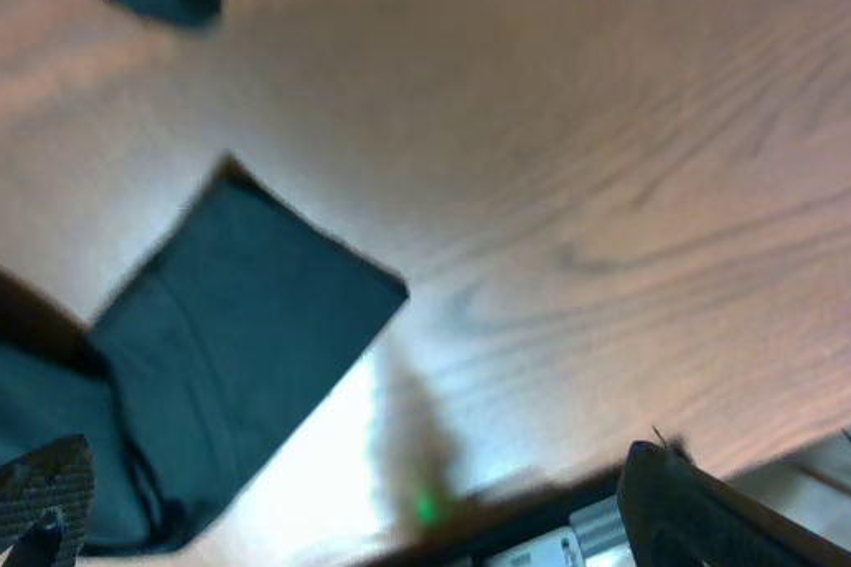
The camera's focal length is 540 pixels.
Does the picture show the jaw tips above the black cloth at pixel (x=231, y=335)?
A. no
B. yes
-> A.
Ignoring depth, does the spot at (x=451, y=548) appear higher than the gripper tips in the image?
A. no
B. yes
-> A.
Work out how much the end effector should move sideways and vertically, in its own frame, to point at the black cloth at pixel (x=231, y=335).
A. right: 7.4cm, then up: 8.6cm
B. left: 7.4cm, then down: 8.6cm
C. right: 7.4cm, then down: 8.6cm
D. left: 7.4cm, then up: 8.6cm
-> B.
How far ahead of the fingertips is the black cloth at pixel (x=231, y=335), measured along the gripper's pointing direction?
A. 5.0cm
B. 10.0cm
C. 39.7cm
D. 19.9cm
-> D.
